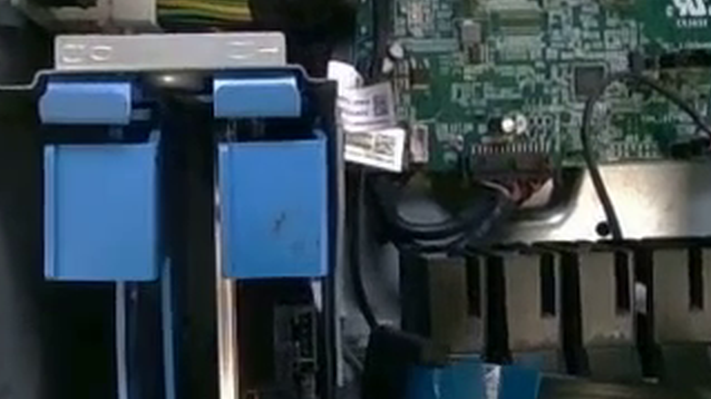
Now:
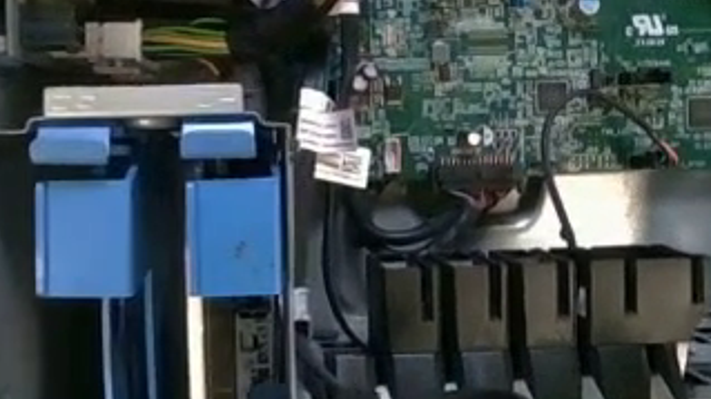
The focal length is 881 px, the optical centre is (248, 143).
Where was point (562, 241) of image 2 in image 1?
[604, 235]
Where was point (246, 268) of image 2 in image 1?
[286, 245]
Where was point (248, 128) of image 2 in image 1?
[291, 83]
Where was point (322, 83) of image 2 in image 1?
[350, 58]
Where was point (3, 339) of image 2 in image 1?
[3, 331]
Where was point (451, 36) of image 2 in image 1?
[481, 16]
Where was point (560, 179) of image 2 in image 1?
[602, 168]
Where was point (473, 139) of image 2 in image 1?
[507, 125]
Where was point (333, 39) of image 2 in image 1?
[361, 12]
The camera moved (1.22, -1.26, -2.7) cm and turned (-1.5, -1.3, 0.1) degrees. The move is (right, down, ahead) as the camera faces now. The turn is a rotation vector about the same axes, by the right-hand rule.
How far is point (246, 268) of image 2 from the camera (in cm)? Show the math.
Match in image 1: (286, 245)
Lens distortion: small
Without the rotation = (286, 245) rotated by (1.5, 1.3, -0.1) degrees = (306, 222)
Disparity in x = 306 - 246 = 60 px
Pixels from centre = 306 - 248 = 58 px
Depth = (focal length · move right - pixels from centre · move ahead) / disparity = (881 · 1.22 - 58 · (-2.7)) / 60 = (1074.82 - (-156.6)) / 60 = 1231.42 / 60 = 20.5 cm
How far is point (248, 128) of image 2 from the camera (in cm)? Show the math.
Match in image 1: (291, 83)
Lens distortion: small
Without the rotation = (291, 83) rotated by (1.5, 1.3, -0.1) degrees = (311, 60)
Disparity in y = 60 - 128 = -68 px
Pixels from centre = 60 - 143 = -83 px
Depth = (focal length · move down - pixels from centre · move ahead) / disparity = (881 · (-1.26) - (-83) · (-2.7)) / (-68) = (-1110.06 - 224.1) / (-68) = -1334.16 / (-68) = 19.6 cm
